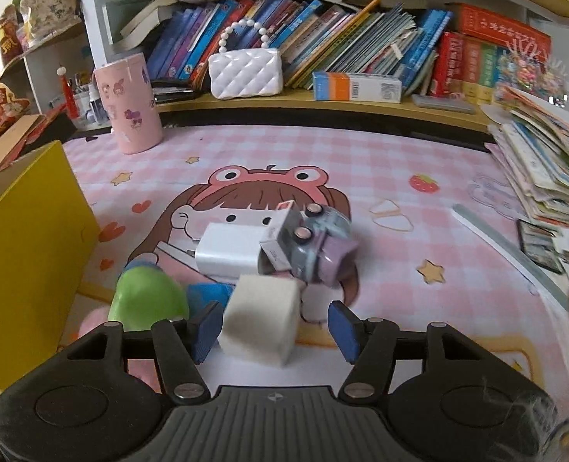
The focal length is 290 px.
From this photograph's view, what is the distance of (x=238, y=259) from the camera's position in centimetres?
21.5

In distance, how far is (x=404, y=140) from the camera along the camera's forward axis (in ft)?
1.365

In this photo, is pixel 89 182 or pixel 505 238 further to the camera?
pixel 89 182

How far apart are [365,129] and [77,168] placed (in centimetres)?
52.9

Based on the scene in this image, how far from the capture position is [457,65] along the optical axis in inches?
16.21

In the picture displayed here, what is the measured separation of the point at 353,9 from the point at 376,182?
331mm

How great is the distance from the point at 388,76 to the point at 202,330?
51.0cm

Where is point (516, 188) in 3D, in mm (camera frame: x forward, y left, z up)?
(299, -318, 59)

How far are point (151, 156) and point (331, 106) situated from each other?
0.303 metres

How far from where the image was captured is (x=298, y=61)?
461mm

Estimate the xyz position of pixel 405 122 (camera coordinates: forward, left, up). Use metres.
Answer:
(0.440, -0.208, 0.185)

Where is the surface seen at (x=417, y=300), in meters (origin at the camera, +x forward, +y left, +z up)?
(0.206, -0.105, -0.053)

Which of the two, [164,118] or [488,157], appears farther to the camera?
[164,118]

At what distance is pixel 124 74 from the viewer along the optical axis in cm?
35.3

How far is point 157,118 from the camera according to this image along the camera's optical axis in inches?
17.41

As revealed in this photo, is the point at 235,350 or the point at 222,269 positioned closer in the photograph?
the point at 235,350

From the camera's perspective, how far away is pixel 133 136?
0.419 m

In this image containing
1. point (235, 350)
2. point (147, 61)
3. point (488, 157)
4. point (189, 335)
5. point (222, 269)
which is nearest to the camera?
point (189, 335)

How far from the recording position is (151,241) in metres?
0.271

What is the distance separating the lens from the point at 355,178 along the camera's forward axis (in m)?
0.337

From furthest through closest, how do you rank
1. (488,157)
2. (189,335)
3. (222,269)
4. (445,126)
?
(445,126), (488,157), (222,269), (189,335)

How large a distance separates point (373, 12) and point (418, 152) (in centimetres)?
26.8

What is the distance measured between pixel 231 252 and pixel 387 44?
17.86 inches
